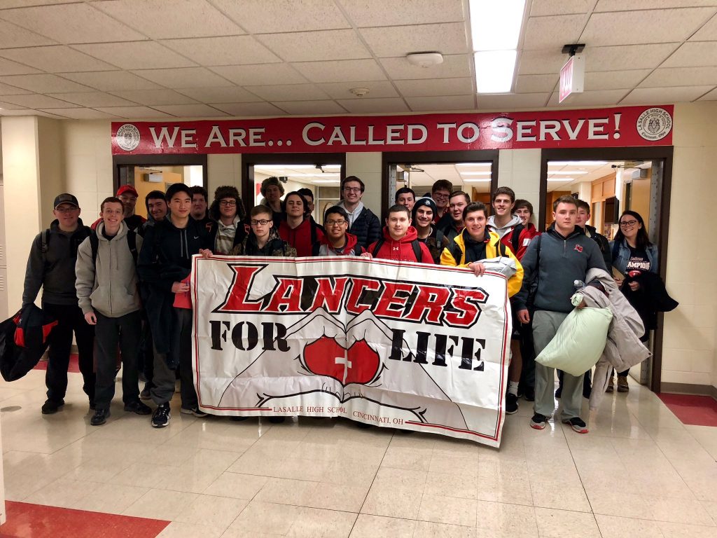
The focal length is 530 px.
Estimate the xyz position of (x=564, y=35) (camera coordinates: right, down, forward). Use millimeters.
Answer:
(1228, -1395, 3143)

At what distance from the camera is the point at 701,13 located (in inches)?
111

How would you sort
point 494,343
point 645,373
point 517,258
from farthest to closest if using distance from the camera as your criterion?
point 645,373 → point 517,258 → point 494,343

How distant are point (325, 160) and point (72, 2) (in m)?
2.99

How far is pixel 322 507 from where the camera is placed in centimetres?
268

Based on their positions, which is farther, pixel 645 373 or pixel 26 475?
pixel 645 373

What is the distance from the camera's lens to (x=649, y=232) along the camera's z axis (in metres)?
4.99

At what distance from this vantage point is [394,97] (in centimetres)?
473

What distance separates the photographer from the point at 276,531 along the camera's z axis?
2.48 meters

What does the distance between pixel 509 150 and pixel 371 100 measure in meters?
1.43

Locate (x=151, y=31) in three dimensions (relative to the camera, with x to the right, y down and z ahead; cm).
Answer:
(-126, -145, 321)

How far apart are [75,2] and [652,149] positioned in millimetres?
4646

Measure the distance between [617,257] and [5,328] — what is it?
16.5 feet

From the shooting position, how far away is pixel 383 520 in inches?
101

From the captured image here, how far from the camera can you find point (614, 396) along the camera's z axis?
15.3 ft

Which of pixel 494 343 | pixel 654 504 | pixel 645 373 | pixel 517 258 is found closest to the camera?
pixel 654 504

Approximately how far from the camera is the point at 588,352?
137 inches

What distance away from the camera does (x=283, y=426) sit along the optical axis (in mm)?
3773

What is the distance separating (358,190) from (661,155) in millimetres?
2773

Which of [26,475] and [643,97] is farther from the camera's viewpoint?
[643,97]

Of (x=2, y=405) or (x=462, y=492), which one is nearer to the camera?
(x=462, y=492)

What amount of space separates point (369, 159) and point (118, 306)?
2.84 metres

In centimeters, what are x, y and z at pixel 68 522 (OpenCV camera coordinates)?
(-141, 123, 255)
